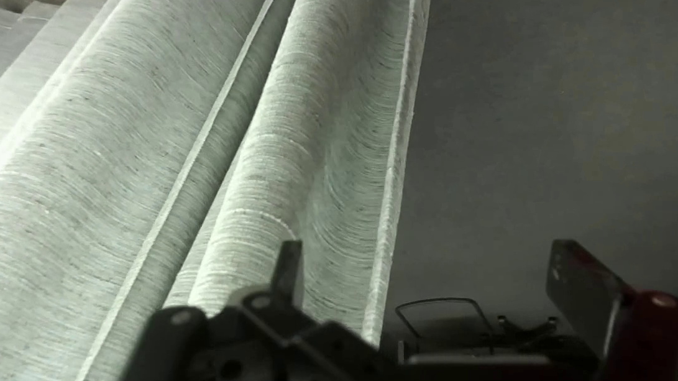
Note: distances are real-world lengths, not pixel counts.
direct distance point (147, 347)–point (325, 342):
4cm
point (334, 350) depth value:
9cm
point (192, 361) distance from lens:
10cm
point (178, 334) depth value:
10cm
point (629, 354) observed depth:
9cm
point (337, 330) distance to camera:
10cm
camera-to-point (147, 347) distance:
10cm
